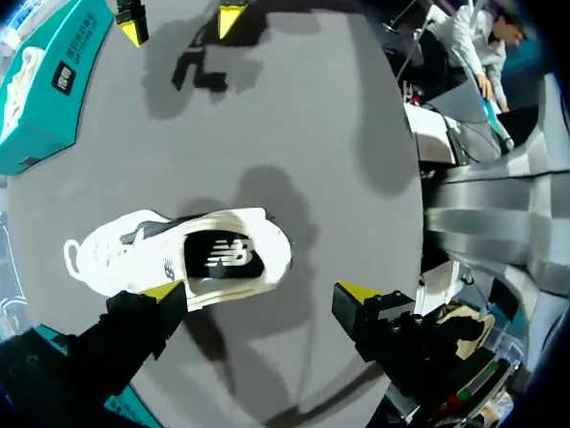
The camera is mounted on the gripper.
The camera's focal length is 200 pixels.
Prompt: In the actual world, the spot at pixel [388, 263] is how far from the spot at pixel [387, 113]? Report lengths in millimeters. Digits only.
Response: 260

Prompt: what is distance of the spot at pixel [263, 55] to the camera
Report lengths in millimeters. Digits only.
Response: 254

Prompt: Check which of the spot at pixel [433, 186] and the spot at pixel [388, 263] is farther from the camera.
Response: spot at pixel [433, 186]

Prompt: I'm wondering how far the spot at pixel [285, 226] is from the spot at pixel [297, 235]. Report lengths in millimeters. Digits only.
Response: 20

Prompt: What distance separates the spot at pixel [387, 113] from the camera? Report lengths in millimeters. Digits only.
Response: 301

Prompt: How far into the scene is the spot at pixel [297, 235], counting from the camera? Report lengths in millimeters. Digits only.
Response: 275

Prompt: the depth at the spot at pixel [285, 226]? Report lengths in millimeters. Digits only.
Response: 271

